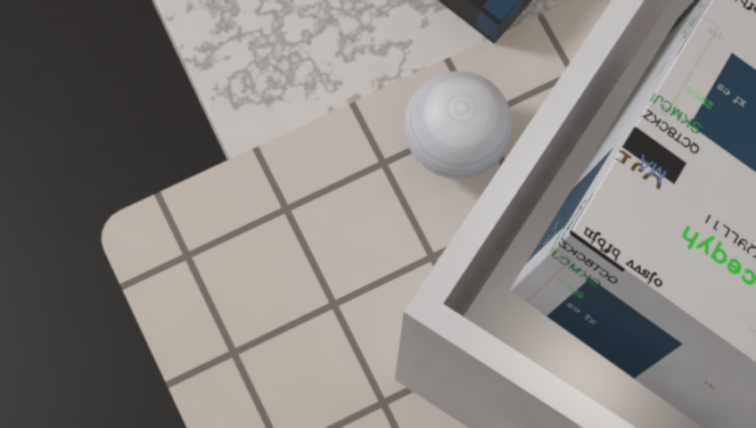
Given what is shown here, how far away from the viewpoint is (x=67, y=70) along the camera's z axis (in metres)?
1.80

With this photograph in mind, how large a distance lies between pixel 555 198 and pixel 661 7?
11.5 centimetres

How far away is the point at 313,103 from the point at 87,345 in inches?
35.54

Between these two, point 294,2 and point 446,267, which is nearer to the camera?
point 446,267

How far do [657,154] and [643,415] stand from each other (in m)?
0.22

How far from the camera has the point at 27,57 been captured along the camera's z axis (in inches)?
71.05

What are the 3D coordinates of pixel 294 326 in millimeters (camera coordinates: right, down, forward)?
(-44, 59, 847)

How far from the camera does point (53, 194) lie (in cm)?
176.2

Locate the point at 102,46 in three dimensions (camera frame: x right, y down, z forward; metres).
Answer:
(-0.310, -0.188, 1.809)

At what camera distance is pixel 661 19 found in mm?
893

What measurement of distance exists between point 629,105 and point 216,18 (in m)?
0.28

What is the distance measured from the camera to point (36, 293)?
1.73 metres

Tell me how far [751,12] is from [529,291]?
6.18 inches

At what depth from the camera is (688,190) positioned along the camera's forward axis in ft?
2.13

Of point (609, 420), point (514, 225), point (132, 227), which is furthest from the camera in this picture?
point (132, 227)

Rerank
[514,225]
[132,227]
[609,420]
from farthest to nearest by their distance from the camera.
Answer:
[132,227] → [514,225] → [609,420]

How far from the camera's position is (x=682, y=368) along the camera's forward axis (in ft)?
2.15

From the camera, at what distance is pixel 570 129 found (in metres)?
0.77

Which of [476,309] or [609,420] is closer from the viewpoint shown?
[609,420]

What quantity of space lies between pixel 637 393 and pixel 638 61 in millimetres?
184

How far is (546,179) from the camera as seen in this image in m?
0.82

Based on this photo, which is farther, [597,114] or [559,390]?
[597,114]

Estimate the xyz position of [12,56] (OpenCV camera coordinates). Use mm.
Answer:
(-409, -176, 1805)
